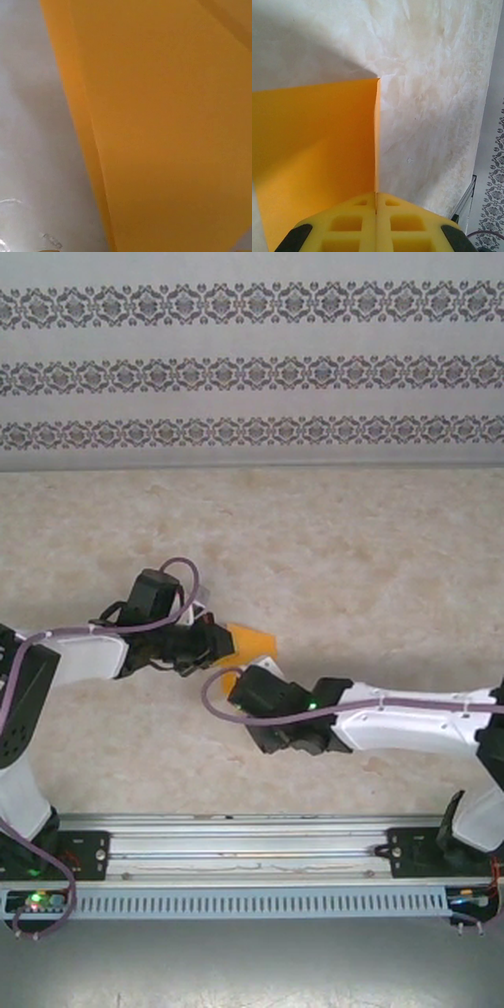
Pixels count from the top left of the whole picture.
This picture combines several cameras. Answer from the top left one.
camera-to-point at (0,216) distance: 0.124 meters
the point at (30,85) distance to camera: 0.126 meters
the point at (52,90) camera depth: 0.126 meters
